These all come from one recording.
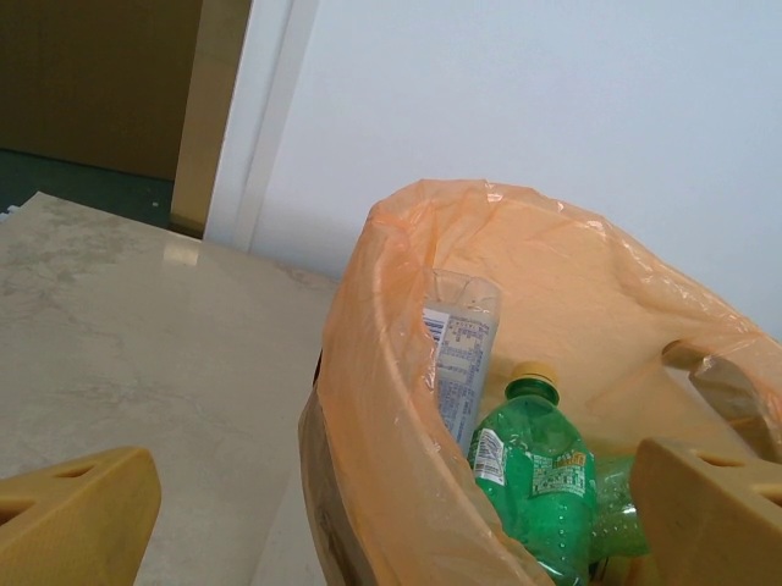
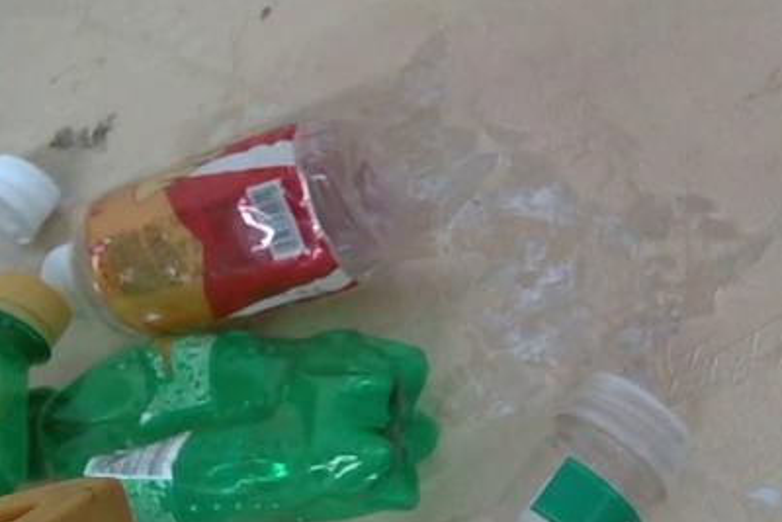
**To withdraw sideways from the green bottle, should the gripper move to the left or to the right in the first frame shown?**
Left.

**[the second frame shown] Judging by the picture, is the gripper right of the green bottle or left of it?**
Right.

